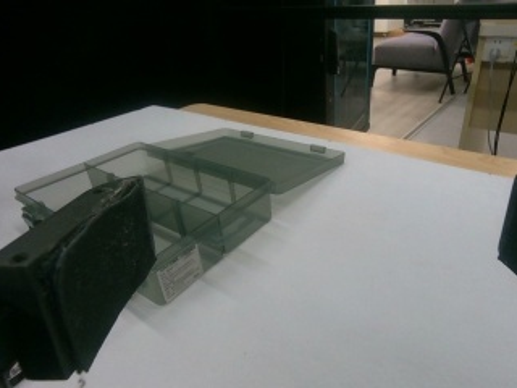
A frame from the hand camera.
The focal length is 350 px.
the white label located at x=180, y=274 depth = 10 inches
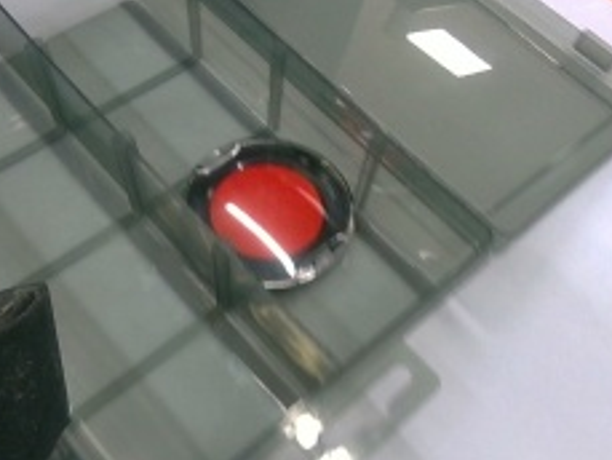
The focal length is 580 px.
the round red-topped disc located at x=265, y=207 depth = 8 inches
